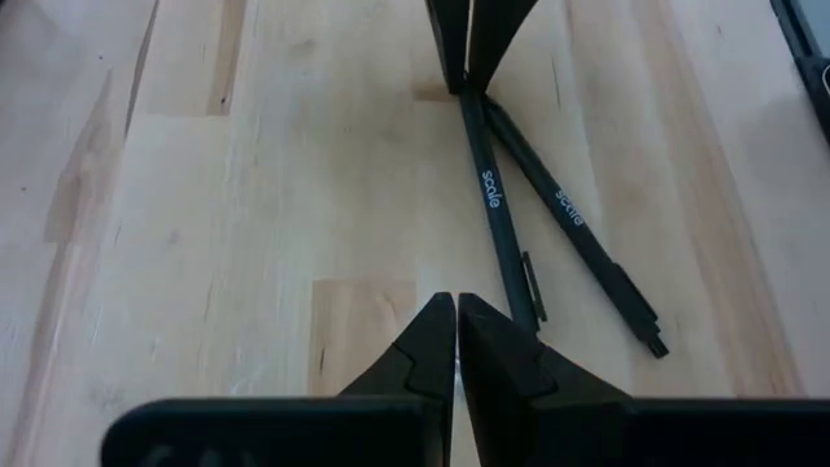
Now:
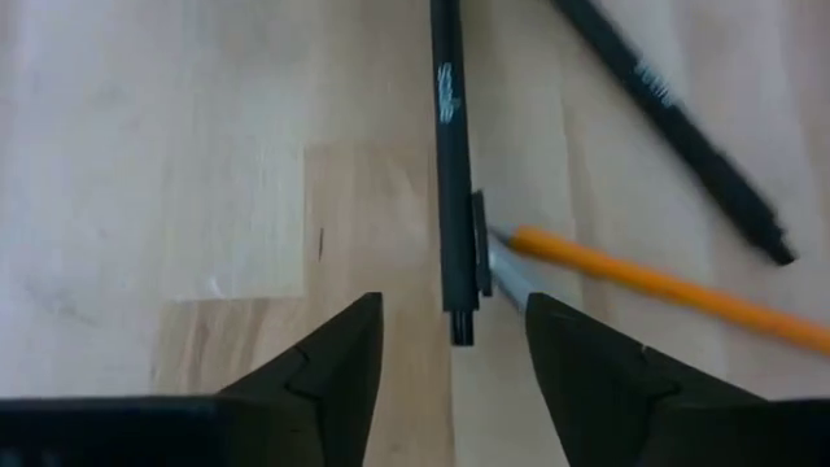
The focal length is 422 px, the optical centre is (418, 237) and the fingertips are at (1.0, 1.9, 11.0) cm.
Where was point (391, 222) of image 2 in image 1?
[377, 344]
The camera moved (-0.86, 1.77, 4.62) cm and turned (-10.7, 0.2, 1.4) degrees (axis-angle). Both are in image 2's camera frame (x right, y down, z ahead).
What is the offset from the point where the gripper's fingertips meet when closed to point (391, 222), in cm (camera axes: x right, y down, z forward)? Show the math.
Same point in image 1: (377, 344)
Lens distortion: small
Without the rotation = (377, 344) rotated by (10.7, -0.2, -1.4) degrees = (378, 264)
Parallax in y = 264 - 222 = 42 px
Pixels from centre = 264 - 237 = 27 px
Depth = (focal length * move down - pixels from centre * move ahead) / parallax = (422 * 1.77 - 27 * 4.62) / 42 = (746.94 - 124.74) / 42 = 622.2 / 42 = 14.8 cm
Right of the camera = (x - centre x) * depth / focal length = (391 - 418) * 14.8 / 422 = -0.9 cm
Down from the camera = (y - centre y) * depth / focal length = (222 - 237) * 14.8 / 422 = -0.5 cm
From the fingertips = (right, down, depth) - fingertips = (-0.9, -0.5, 14.8) - (1.0, 1.9, 11.0) = (-1.9, -2.4, 3.8) cm
Between the fingers? no
